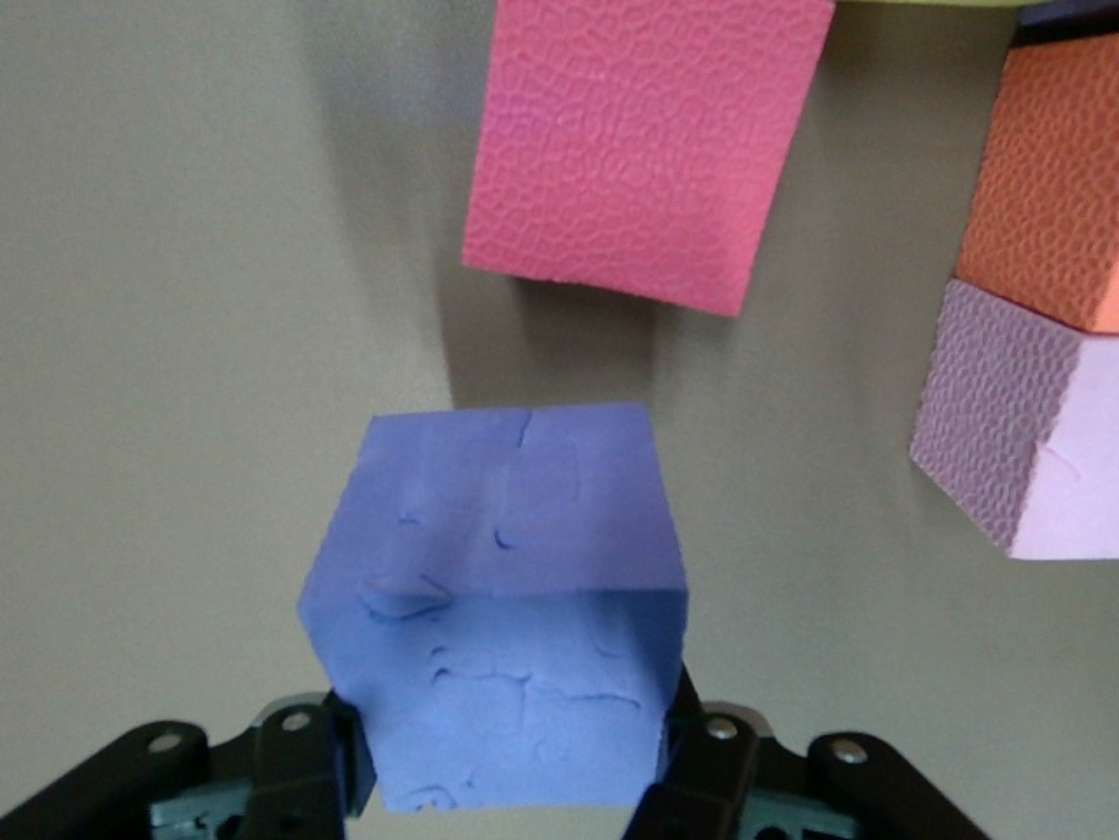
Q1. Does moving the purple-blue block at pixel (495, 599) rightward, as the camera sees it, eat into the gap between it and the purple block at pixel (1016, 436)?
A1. Yes

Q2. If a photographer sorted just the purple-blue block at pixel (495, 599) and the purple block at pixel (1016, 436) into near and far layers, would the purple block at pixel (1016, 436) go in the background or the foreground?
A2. The background

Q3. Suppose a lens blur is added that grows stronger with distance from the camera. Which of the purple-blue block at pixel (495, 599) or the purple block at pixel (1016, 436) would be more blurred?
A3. The purple block

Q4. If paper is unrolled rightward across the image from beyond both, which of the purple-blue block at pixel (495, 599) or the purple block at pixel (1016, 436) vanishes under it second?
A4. The purple block

